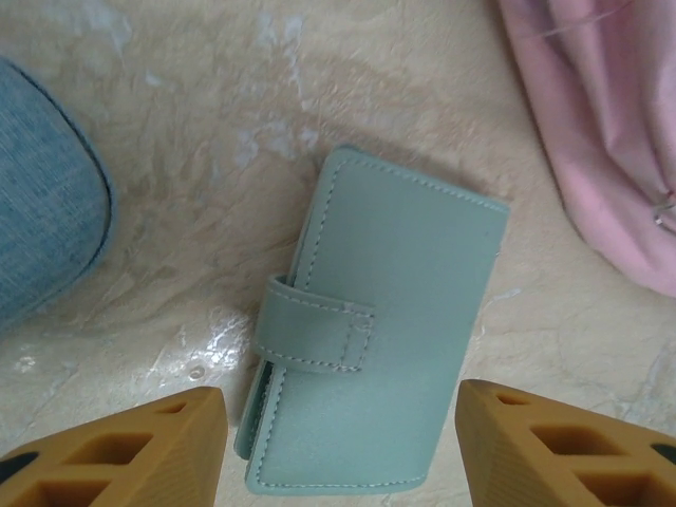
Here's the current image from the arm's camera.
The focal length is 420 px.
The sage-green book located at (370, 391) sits 128 mm from the camera.
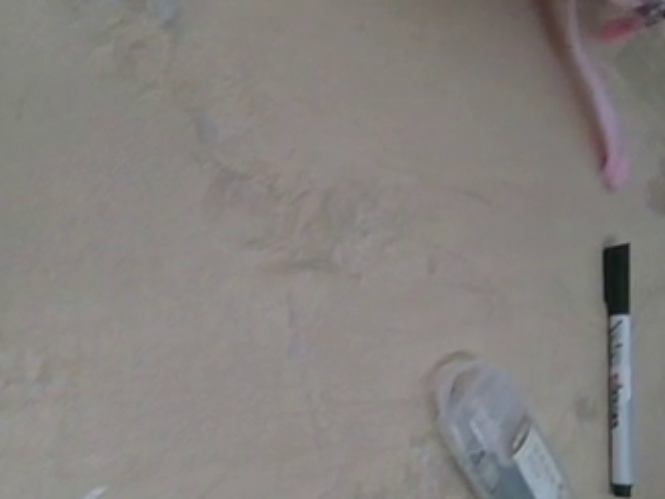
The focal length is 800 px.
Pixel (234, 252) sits 284 mm from the camera.
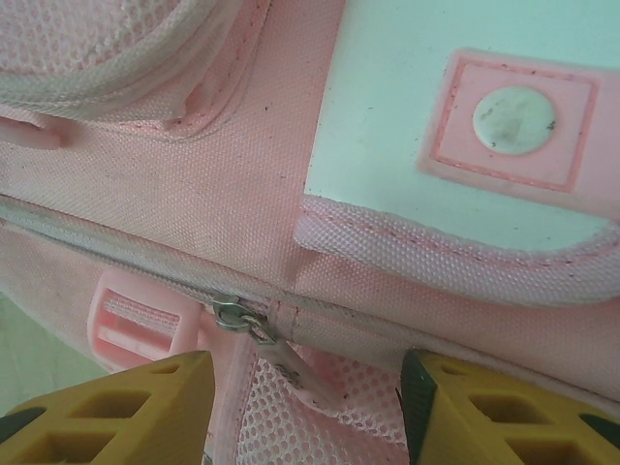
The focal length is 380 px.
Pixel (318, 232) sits 83 mm from the camera.
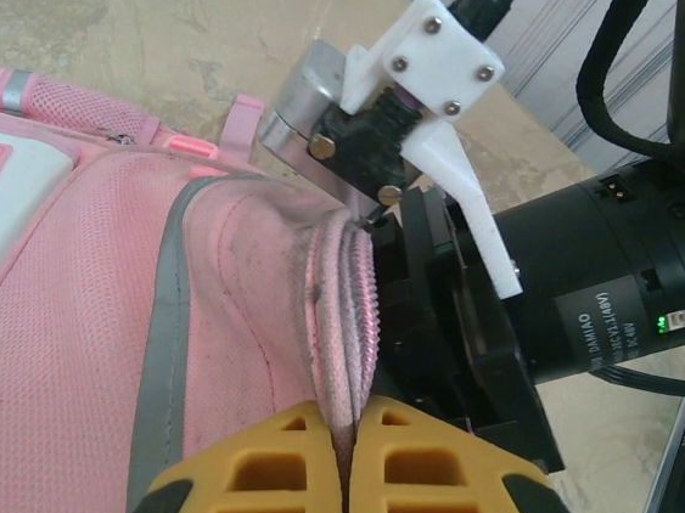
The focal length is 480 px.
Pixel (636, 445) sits 390 mm from the camera.
